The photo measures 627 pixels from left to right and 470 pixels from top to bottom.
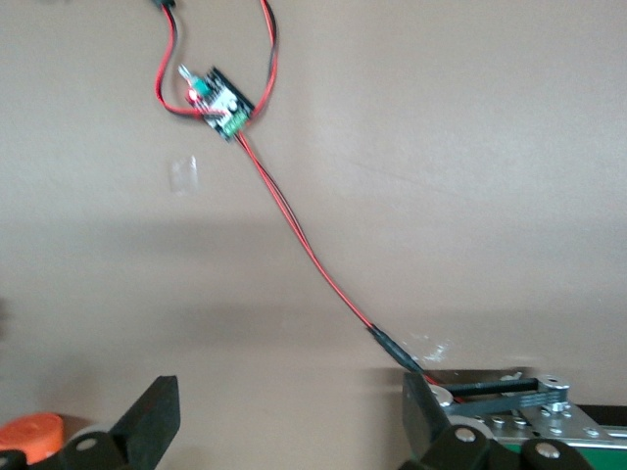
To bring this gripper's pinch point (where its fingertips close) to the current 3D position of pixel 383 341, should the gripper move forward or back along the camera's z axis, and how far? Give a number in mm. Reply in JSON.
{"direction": "forward", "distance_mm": 154}

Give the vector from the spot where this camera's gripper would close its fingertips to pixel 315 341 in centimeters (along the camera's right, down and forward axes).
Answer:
(1.0, 2.5, 15.9)

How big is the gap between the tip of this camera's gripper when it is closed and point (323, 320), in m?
0.16

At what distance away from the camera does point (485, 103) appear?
11.53 inches

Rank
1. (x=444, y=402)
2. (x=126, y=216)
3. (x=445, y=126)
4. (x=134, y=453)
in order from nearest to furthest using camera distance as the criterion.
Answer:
(x=134, y=453), (x=444, y=402), (x=445, y=126), (x=126, y=216)

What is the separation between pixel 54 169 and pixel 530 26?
0.40 m

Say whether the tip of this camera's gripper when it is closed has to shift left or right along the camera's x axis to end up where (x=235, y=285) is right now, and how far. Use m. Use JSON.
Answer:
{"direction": "left", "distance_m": 0.058}

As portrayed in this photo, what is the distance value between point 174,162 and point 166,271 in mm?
92

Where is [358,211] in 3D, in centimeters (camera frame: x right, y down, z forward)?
(3.4, -2.3, 30.8)

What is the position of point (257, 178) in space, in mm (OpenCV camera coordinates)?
(-48, -49, 309)

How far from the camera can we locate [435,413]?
11.7 cm

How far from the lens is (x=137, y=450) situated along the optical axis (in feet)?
0.38

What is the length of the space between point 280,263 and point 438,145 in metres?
0.16

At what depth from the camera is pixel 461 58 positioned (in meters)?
0.29

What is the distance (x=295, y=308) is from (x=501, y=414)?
17.3cm

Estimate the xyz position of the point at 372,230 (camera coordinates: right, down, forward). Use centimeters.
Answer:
(4.6, -0.7, 31.0)

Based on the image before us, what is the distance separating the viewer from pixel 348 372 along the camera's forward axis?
1.068 feet

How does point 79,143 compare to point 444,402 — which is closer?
point 444,402

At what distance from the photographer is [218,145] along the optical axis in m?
0.31

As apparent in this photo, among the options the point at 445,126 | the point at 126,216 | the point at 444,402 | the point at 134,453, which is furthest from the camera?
the point at 126,216

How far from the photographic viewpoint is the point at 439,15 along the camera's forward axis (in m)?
0.29

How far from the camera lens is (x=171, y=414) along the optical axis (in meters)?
0.14

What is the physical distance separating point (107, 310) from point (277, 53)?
0.26 meters

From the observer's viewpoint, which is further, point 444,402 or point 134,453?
point 444,402

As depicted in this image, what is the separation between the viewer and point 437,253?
30.9 centimetres

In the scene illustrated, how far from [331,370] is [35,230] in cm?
28.1
